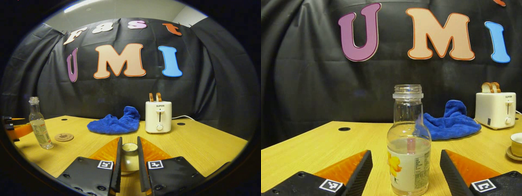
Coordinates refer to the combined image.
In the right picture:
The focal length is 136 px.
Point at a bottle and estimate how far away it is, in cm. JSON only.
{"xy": [409, 150], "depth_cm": 14.4}
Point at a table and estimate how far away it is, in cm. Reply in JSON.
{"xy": [305, 150], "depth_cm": 27.5}
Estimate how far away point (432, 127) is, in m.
0.46
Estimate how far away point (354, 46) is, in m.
0.59
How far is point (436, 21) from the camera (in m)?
0.58
